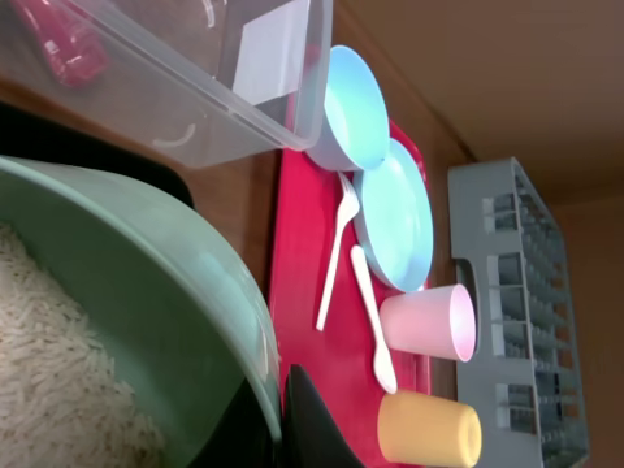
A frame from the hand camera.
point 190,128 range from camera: 23.6 cm
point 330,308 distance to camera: 39.6 cm
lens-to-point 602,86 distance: 65.8 cm
